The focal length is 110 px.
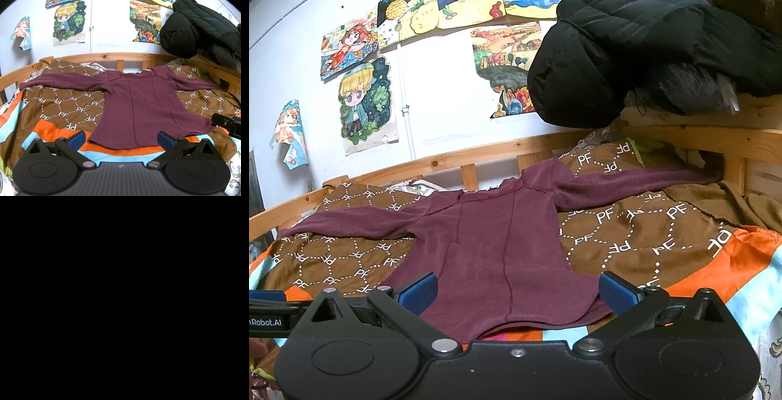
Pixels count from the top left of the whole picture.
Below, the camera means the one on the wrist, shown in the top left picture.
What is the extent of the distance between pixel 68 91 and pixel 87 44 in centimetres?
46.0

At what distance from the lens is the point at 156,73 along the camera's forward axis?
0.595 meters

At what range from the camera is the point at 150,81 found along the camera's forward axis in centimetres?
56.7

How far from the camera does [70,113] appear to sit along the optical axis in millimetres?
367

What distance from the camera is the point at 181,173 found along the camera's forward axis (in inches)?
1.80

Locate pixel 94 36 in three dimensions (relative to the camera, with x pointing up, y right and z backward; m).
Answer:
(0.494, -0.198, -0.685)

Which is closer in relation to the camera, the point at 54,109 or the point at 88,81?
the point at 54,109

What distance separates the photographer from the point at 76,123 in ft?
1.072

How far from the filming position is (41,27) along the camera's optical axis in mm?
536

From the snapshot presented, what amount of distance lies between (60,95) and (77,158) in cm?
41.4

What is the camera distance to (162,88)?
520mm

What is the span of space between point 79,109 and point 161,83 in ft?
1.336

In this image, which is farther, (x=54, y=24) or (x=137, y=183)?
(x=54, y=24)

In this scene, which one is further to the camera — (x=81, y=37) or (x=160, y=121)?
(x=81, y=37)

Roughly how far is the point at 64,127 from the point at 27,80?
381 mm

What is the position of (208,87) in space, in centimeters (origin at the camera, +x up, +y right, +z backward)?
(9.1, 45.9, -45.7)

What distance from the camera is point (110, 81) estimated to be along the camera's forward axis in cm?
55.5
